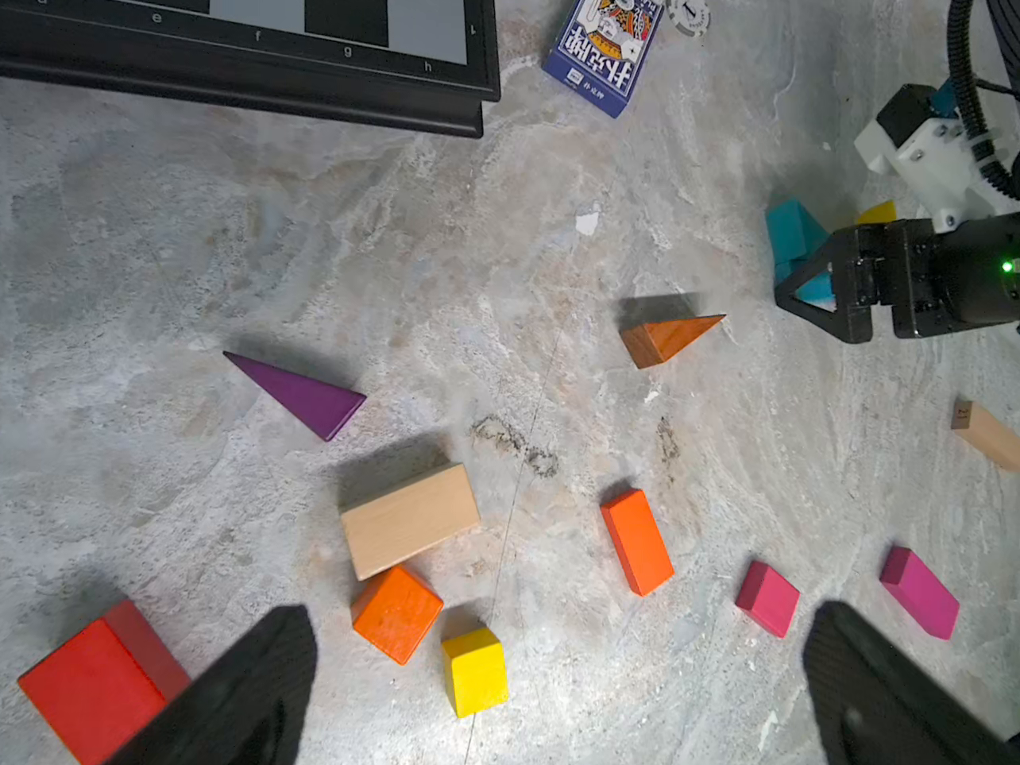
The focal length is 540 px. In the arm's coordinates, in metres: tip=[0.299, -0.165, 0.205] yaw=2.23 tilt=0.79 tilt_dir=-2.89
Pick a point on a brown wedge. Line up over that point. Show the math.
Brown wedge: at (670, 338)
Where the gripper would land: (421, 527)
Gap right in the picture ≈ 0.138 m
Gap up in the picture ≈ 0.094 m
Picture right, in the arm's axes = (cos(yaw), sin(yaw)) = (cos(2.23), sin(2.23)) = (-0.612, 0.790)
Picture up, in the arm's axes = (-sin(yaw), cos(yaw)) = (-0.790, -0.612)
Move = gap right × picture right + gap up × picture up = 0.138 × (-0.612, 0.790) + 0.094 × (-0.790, -0.612) = (-0.159, 0.051) m
New position = tip + move = (0.299, -0.165) + (-0.159, 0.051) = (0.140, -0.114) m
Distance to move = √((-0.159)² + 0.051²) = 0.167 m
Lined up before the move (within 0.02 m)? 0.167 ≥ 0.02, so no
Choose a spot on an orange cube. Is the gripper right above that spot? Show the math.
Orange cube: at (396, 615)
Where the gripper would land: (421, 527)
Gap right in the picture ≈ -0.009 m
Gap up in the picture ≈ -0.034 m
Picture right, in the arm's axes = (cos(yaw), sin(yaw)) = (cos(2.23), sin(2.23)) = (-0.612, 0.790)
Picture up, in the arm's axes = (-sin(yaw), cos(yaw)) = (-0.790, -0.612)
Move = gap right × picture right + gap up × picture up = -0.009 × (-0.612, 0.790) + (-0.034) × (-0.790, -0.612) = (0.032, 0.014) m
New position = tip + move = (0.299, -0.165) + (0.032, 0.014) = (0.331, -0.151) m
Distance to move = √(0.032² + 0.014²) = 0.035 m
Lined up (within 0.02 m)? 0.035 ≥ 0.02, so no
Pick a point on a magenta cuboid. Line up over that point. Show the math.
Magenta cuboid: at (917, 592)
Where the gripper would land: (421, 527)
Gap right in the picture ≈ 0.351 m
Gap up in the picture ≈ -0.056 m
Picture right, in the arm's axes = (cos(yaw), sin(yaw)) = (cos(2.23), sin(2.23)) = (-0.612, 0.790)
Picture up, in the arm's axes = (-sin(yaw), cos(yaw)) = (-0.790, -0.612)
Move = gap right × picture right + gap up × picture up = 0.351 × (-0.612, 0.790) + (-0.056) × (-0.790, -0.612) = (-0.171, 0.312) m
New position = tip + move = (0.299, -0.165) + (-0.171, 0.312) = (0.128, 0.147) m
Distance to move = √((-0.171)² + 0.312²) = 0.356 m
Lined up before the move (within 0.02 m)? 0.356 ≥ 0.02, so no
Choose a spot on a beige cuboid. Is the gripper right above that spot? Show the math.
Beige cuboid: at (410, 519)
Where the gripper would land: (421, 527)
Gap right in the picture ≈ -0.006 m
Gap up in the picture ≈ 0.004 m
Picture right, in the arm's axes = (cos(yaw), sin(yaw)) = (cos(2.23), sin(2.23)) = (-0.612, 0.790)
Picture up, in the arm's axes = (-sin(yaw), cos(yaw)) = (-0.790, -0.612)
Move = gap right × picture right + gap up × picture up = -0.006 × (-0.612, 0.790) + 0.004 × (-0.790, -0.612) = (0.001, -0.007) m
New position = tip + move = (0.299, -0.165) + (0.001, -0.007) = (0.300, -0.172) m
Distance to move = √(0.001² + (-0.007)²) = 0.007 m
Lined up (within 0.02 m)? 0.007 < 0.02, so yes
